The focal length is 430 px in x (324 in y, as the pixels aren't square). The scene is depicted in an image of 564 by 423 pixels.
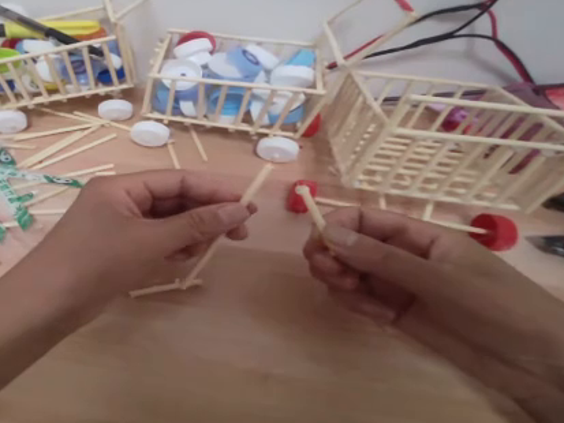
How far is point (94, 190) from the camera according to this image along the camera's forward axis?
212 mm

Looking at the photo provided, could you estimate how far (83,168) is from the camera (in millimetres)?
321

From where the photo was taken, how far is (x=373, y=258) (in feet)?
0.787

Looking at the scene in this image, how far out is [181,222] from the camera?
0.720 feet

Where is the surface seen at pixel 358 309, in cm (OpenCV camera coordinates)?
(3.4, 6.5, 27.0)

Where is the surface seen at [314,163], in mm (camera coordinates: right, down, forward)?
(26, -55, 399)

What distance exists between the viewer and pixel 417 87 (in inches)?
14.92

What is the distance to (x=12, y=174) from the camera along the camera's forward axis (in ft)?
0.941

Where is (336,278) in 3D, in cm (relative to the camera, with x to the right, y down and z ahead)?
(2.3, 4.3, 26.0)

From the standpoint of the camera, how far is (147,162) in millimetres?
345

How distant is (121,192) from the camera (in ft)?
0.700

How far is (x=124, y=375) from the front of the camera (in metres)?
0.250
